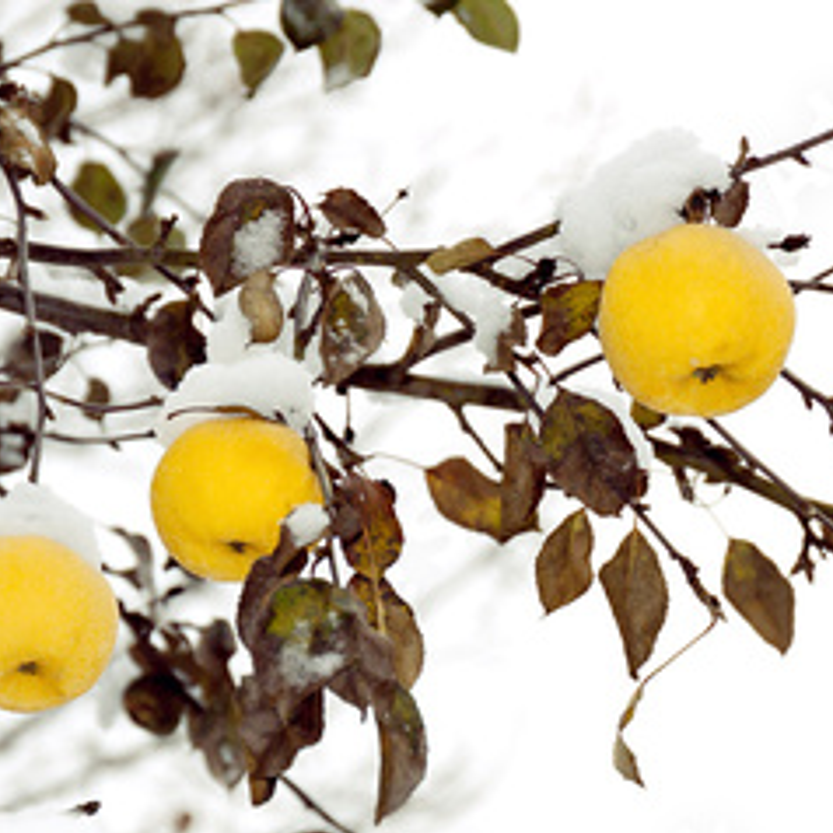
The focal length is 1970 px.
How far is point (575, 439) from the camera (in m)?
0.723
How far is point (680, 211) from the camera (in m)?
0.737
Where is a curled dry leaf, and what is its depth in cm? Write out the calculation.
Location: (635, 596)
Endpoints: (635, 530), (638, 673)
Span in the image = √((638 - 635)² + (673 - 530)²) = 143 px
True span ≈ 5.6 cm
Depth = focal length · true span / span in the image = 1970 · 5.6 / 143 = 77.1 cm
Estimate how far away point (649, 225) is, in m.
0.737
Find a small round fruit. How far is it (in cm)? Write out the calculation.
Location: (694, 320)
Endpoints: (603, 306), (792, 334)
Span in the image = √((792 - 603)² + (334 - 306)²) = 191 px
True span ≈ 6.9 cm
Depth = focal length · true span / span in the image = 1970 · 6.9 / 191 = 71.2 cm
